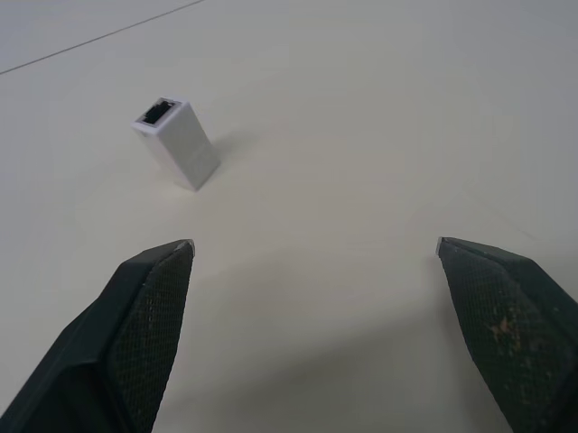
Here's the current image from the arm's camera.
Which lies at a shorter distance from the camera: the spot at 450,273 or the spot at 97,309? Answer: spot at 97,309
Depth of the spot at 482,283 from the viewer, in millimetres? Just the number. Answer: 77
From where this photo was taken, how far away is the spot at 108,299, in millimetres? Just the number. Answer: 65
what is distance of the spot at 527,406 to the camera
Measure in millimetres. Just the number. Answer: 63
